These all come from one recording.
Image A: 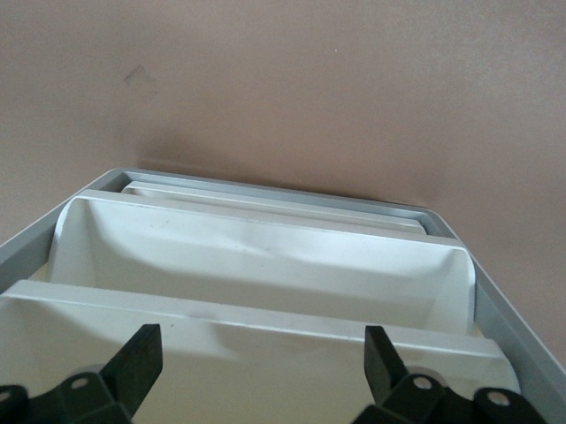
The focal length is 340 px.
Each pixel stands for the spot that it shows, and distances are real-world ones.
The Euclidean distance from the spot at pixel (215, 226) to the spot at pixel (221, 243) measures 0.5 inches.
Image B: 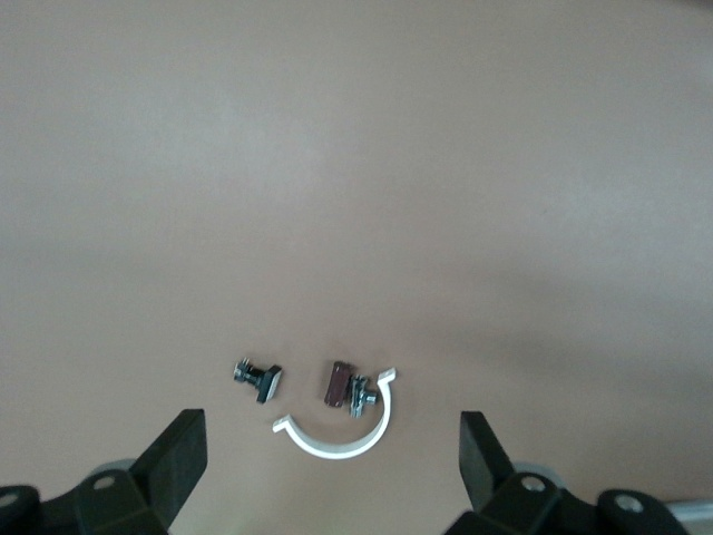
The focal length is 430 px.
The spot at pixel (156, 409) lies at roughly 25.9 inches from the camera.
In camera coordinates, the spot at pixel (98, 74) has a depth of 23.0 inches.
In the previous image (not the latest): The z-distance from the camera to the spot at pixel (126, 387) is 4.6 inches.
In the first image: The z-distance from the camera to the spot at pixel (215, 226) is 8.7 inches.
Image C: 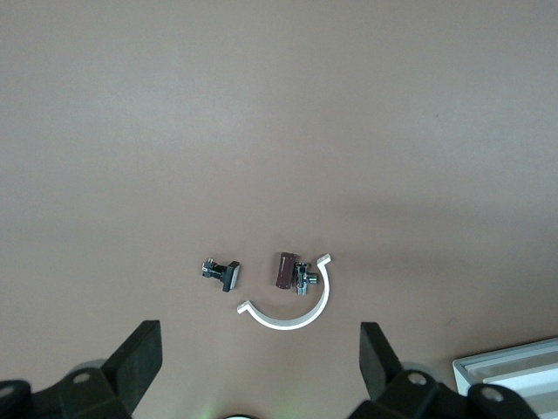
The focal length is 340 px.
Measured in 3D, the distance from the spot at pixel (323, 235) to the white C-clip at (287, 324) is 7.2 inches.
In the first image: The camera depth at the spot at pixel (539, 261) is 12.8 inches.
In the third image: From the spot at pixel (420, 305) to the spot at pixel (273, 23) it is 22.3 inches.
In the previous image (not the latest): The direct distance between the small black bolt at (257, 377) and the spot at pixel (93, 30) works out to 20.6 inches.
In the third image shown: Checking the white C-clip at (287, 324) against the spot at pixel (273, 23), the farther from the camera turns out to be the white C-clip at (287, 324).
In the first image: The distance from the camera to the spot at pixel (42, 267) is 7.8 inches.
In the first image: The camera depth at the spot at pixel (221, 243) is 8.9 inches.
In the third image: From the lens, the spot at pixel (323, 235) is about 24.2 inches away.
